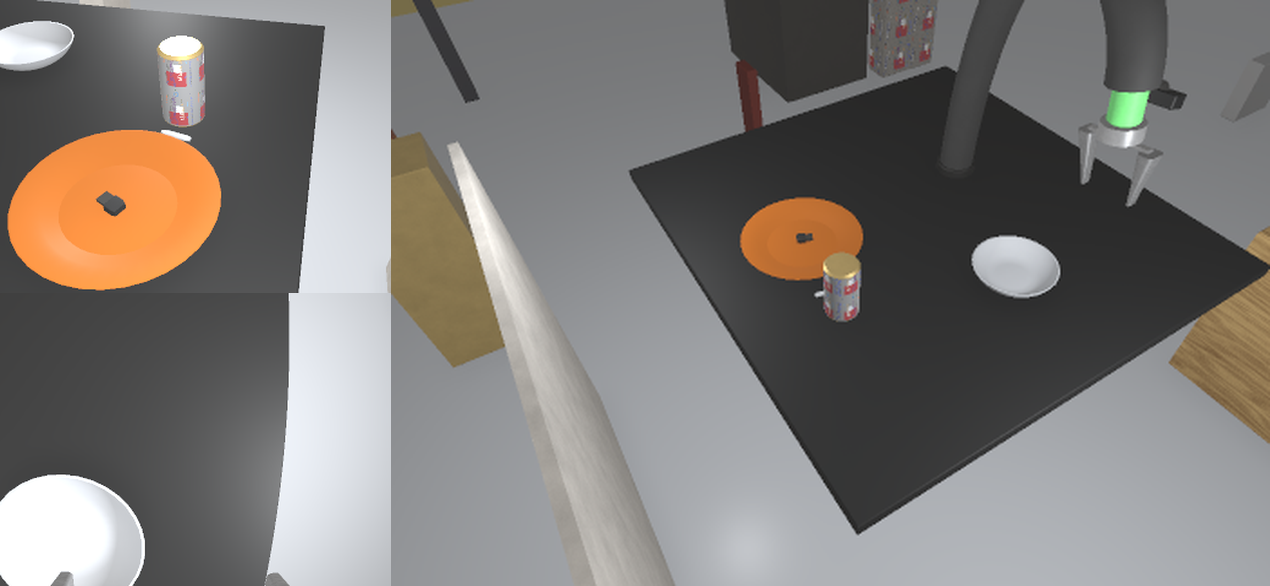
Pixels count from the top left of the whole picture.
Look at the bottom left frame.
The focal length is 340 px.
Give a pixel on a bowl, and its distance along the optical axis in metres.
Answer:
(67, 540), 0.343 metres

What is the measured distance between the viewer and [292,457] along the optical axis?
4.259ft

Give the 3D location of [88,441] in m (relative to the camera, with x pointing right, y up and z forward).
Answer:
(-0.111, -0.002, 0.334)

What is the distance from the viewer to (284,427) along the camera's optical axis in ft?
1.276

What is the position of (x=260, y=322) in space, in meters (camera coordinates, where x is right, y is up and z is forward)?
(0.075, 0.131, 0.358)

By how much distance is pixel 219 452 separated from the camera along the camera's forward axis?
373 millimetres

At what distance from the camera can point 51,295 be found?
0.971ft

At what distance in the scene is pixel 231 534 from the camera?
398 mm

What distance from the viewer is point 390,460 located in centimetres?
145.6

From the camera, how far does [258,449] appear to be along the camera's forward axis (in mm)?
385

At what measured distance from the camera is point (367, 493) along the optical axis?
1.451 metres

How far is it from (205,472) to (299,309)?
1.057 metres
